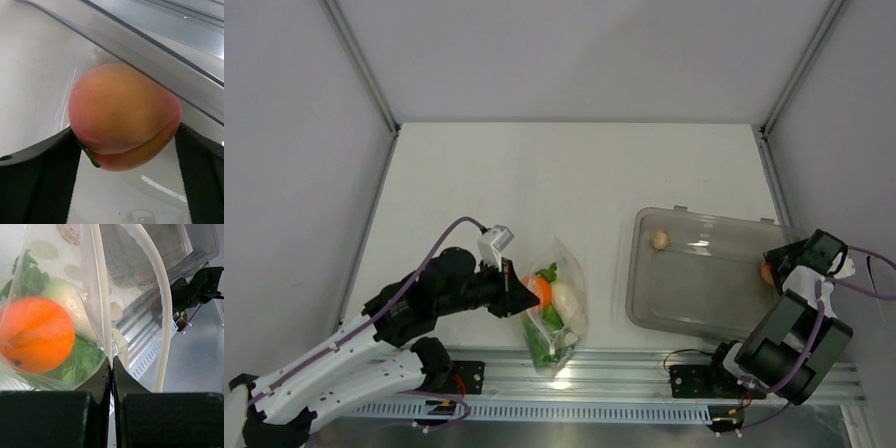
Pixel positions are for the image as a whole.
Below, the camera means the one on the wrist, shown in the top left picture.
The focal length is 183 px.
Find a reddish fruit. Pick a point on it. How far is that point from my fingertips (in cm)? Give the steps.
Where the fingertips would meet: at (127, 133), depth ≈ 14.9 cm
Reddish fruit: at (122, 117), depth ≈ 10.9 cm
Ahead = object depth - fingertip depth = 10.9 - 14.9 = -4.0 cm
Right of the fingertips ≈ -0.2 cm
Down from the fingertips ≈ -1.4 cm
Distance = sqrt(ahead^2 + right^2 + down^2) = sqrt((-4.0)^2 + (-0.2)^2 + (-1.4)^2) = 4.2 cm
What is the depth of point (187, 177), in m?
0.101
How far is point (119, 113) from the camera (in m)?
0.109
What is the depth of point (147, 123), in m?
0.115
